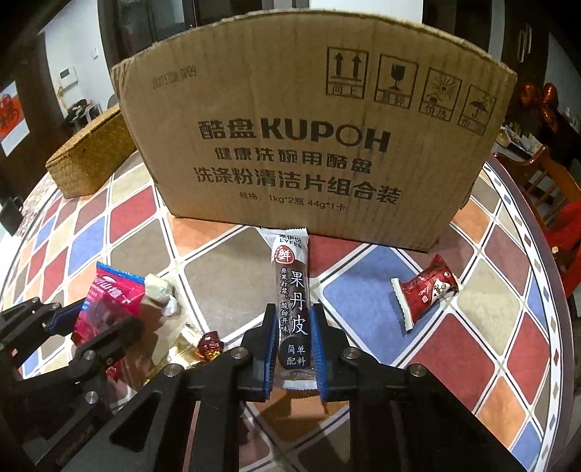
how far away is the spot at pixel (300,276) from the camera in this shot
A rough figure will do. Approximately 13 cm.
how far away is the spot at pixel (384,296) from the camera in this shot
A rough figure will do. Approximately 14 cm.
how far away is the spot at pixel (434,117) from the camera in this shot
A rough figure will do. Approximately 7 cm.
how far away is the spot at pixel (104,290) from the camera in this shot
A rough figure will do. Approximately 10 cm.
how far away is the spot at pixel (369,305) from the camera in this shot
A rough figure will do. Approximately 14 cm.
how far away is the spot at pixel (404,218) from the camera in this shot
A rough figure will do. Approximately 13 cm.
